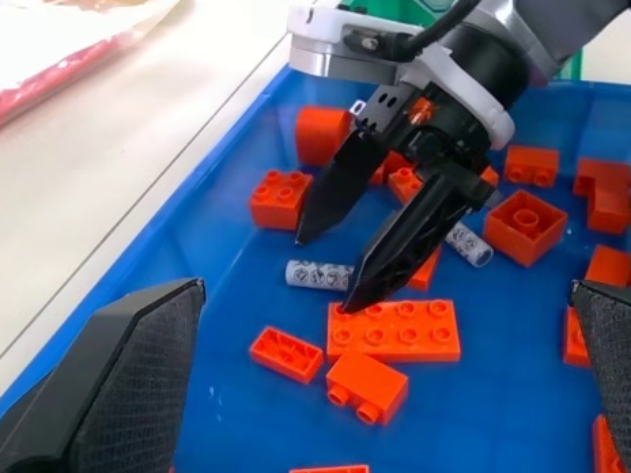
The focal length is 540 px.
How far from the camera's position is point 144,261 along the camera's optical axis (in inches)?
9.15

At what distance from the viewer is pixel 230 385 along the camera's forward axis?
0.24m

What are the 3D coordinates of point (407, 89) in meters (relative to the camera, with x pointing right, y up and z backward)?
(0.039, 0.063, -0.231)

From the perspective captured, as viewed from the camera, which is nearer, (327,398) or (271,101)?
(327,398)

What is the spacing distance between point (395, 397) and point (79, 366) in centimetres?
16.9

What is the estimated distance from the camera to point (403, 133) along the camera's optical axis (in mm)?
230

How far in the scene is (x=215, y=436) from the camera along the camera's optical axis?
225 millimetres

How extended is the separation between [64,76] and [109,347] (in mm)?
488

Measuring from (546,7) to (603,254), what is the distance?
12.4cm

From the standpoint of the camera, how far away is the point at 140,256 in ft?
0.76

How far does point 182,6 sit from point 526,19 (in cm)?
49.8

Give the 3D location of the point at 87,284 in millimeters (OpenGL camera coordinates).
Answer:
(-129, -28, -306)

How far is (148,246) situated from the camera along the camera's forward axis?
0.771 ft

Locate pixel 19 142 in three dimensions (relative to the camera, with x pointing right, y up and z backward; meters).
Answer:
(-0.237, 0.076, -0.437)

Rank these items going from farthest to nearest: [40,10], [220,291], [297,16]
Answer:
[40,10] > [220,291] > [297,16]

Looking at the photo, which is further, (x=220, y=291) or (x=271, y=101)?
(x=271, y=101)

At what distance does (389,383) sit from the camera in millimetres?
220

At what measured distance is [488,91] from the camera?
8.80 inches

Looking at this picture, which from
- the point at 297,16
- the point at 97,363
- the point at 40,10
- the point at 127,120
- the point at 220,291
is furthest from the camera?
the point at 40,10

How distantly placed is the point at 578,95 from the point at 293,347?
8.59 inches

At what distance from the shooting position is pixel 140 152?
0.41 meters

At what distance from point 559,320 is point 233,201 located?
179 mm

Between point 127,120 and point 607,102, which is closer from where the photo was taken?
point 607,102
